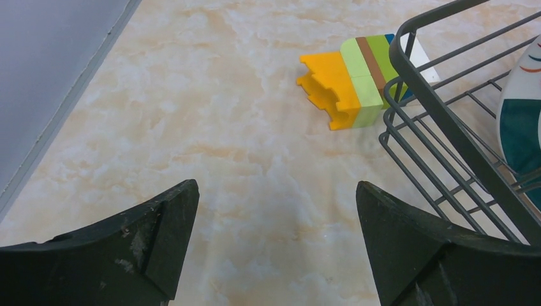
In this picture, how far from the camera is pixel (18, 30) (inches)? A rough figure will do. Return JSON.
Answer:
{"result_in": 10}
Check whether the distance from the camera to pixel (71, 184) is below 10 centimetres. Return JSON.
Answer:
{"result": false}
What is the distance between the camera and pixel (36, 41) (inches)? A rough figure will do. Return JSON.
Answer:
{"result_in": 11}
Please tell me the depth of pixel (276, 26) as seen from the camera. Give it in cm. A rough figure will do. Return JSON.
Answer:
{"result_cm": 31}
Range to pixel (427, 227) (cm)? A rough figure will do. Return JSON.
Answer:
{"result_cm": 9}
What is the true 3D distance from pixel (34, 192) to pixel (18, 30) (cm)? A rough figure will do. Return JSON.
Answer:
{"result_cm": 16}
